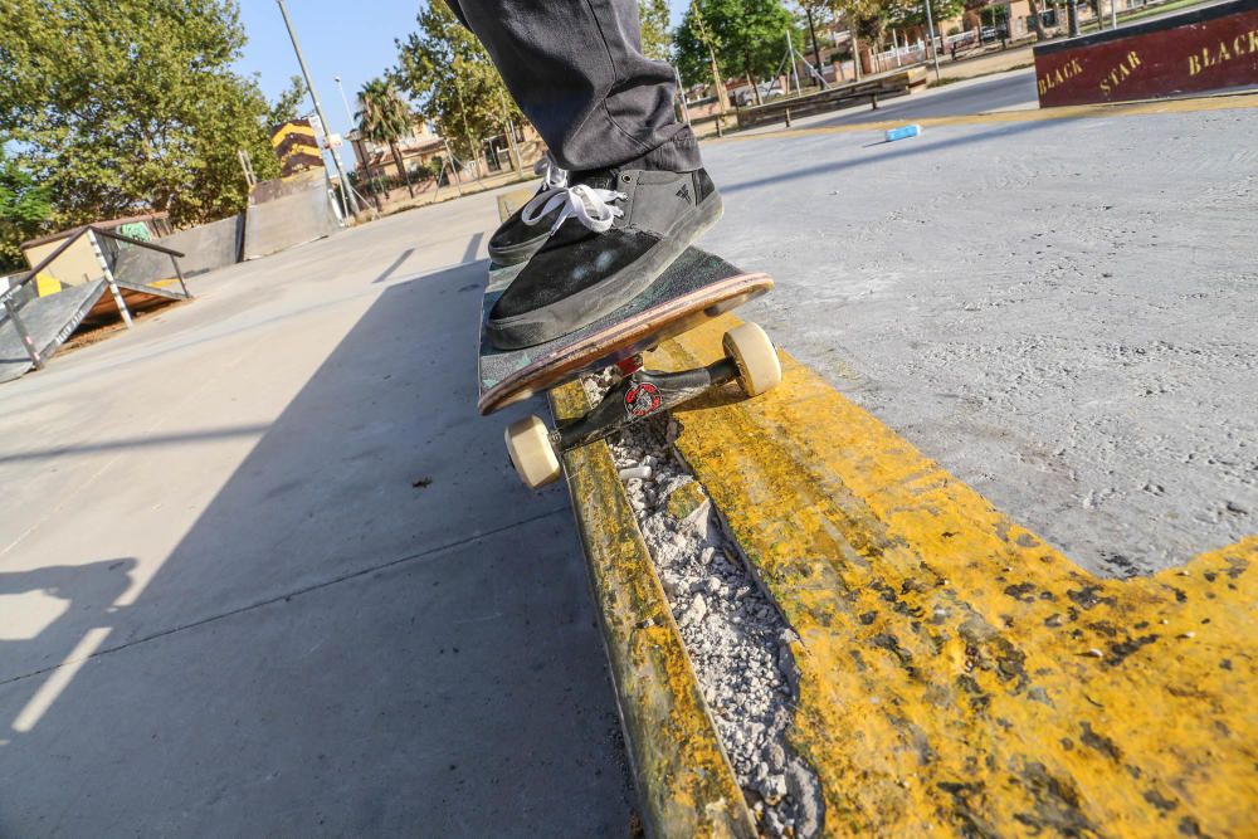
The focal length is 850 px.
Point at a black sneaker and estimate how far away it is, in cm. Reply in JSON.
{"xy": [603, 249], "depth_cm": 61.5}
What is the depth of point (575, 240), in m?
0.629
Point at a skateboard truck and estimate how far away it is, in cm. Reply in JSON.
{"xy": [642, 401], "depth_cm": 60.9}
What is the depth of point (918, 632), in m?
0.363
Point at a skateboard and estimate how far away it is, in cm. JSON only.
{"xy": [625, 351], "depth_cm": 58.9}
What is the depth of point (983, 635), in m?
0.354
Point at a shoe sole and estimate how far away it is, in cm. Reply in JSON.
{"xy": [599, 293], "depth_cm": 60.3}
